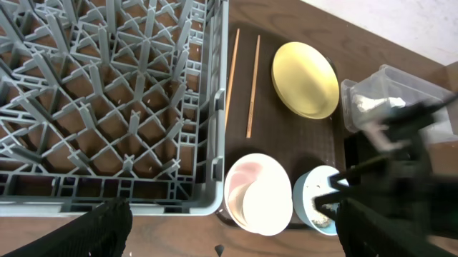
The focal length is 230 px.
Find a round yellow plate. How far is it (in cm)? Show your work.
Position in the image: (305, 85)
Endpoints: (276, 52), (333, 109)
Apparent size = √((333 − 276)² + (109 − 52)²) = 81 px
True size ≈ 18.3 cm
Distance = focal length × true size ÷ apparent size = 230 × 18.3 ÷ 81 = 52.0 cm
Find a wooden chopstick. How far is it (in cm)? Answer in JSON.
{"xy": [256, 56], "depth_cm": 49.1}
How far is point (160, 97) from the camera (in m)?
0.375
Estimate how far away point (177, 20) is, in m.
0.421
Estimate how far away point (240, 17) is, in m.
0.508
